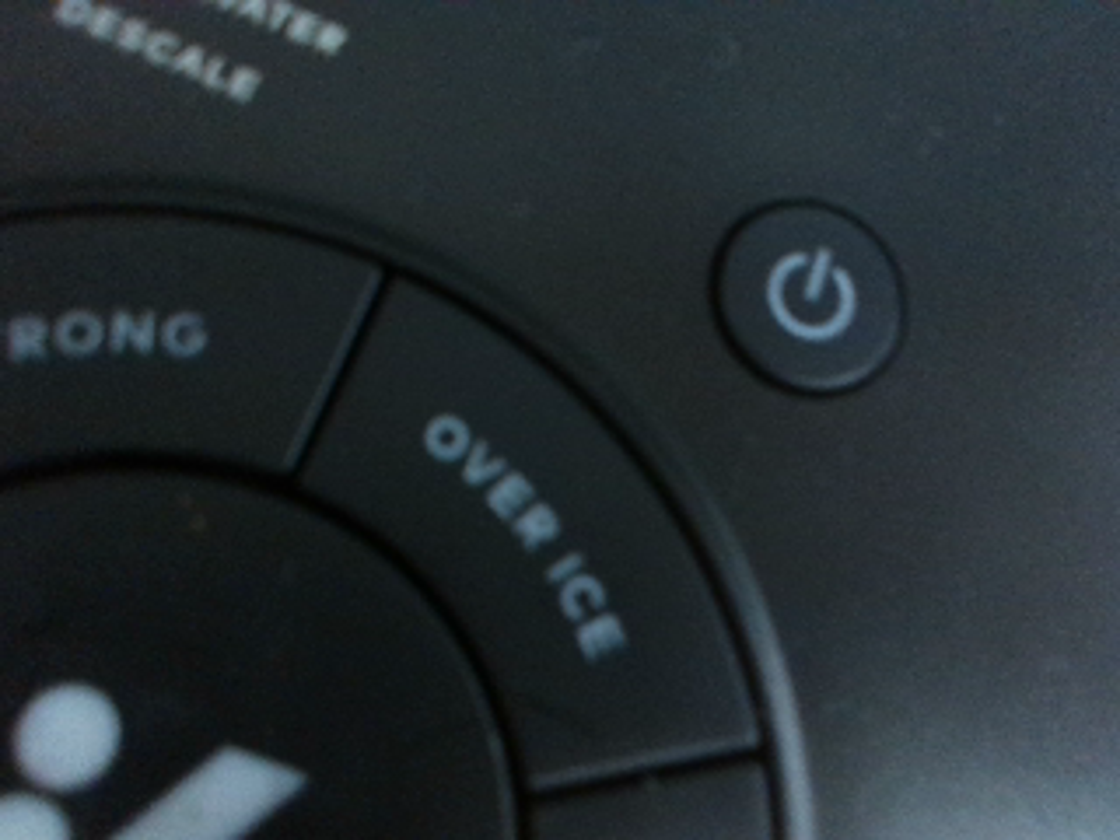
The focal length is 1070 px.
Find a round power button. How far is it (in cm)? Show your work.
Position in the image: (806, 292)
Endpoints: (810, 208), (810, 390)
Apparent span = 390 - 208 = 182 px
Actual span: about 1.2 cm
Depth = focal length * actual span / apparent span = 1070 * 1.2 / 182 = 7.1 cm
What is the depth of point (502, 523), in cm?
5.8
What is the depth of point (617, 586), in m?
0.06
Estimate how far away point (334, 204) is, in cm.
6.1
